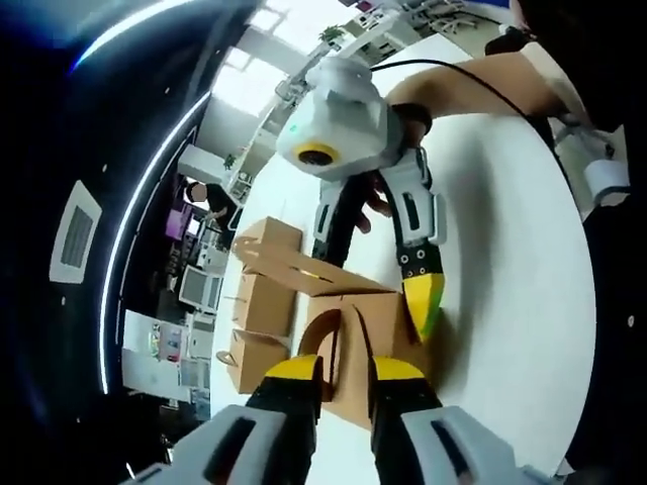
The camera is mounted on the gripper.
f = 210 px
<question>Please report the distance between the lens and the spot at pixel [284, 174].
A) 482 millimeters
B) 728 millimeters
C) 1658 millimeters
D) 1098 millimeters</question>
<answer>B</answer>
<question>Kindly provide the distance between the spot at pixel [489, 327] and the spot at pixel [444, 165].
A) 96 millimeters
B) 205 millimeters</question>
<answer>B</answer>
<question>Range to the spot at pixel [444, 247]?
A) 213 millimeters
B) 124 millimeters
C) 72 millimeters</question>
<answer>A</answer>
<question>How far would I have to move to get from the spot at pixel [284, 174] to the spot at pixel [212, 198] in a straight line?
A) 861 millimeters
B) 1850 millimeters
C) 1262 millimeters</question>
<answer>B</answer>
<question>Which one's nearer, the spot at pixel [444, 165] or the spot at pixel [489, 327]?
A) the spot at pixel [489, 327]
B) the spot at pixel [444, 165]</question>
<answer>A</answer>
